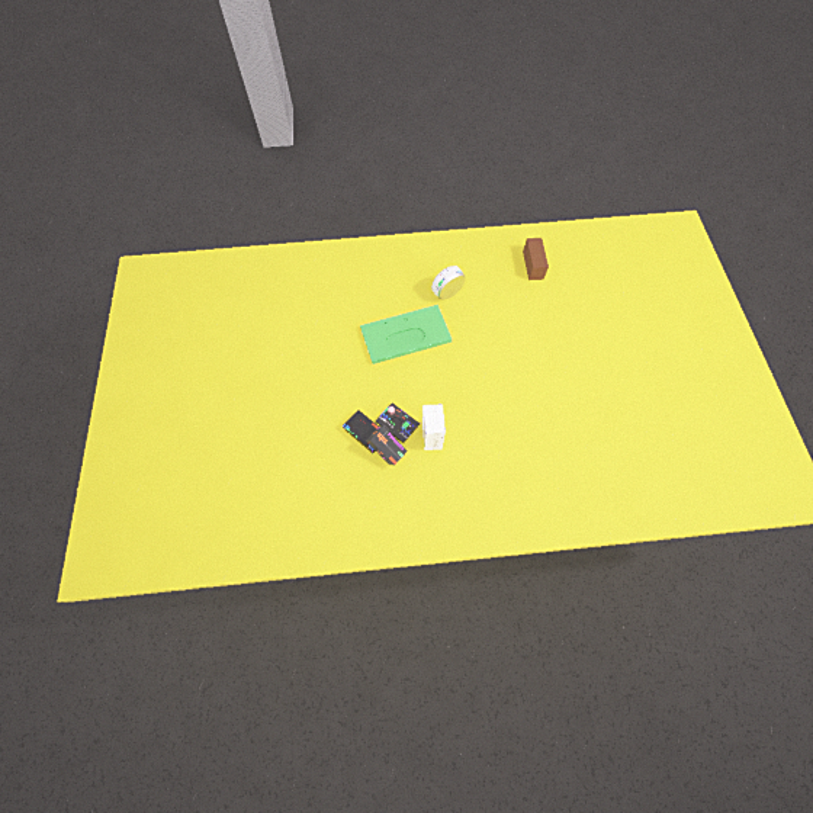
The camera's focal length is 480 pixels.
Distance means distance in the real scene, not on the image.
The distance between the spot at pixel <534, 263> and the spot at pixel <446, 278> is 9.5 inches.
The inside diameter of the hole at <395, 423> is 1.2 inches.
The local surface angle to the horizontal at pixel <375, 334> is 0 degrees.
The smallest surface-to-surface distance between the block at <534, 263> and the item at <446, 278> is 6.9 inches.
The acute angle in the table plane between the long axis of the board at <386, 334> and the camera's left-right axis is 18 degrees.
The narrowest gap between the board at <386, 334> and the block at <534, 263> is 10.1 inches.
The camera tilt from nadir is 24 degrees.
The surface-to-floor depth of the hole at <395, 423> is 0.2 inches.
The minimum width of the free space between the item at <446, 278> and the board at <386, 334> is 0.6 inches.
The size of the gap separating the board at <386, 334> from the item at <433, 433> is 7.3 inches.
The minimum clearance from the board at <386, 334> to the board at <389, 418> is 4.5 inches.
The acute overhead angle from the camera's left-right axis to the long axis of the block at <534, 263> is 86 degrees.
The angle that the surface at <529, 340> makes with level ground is 0 degrees.
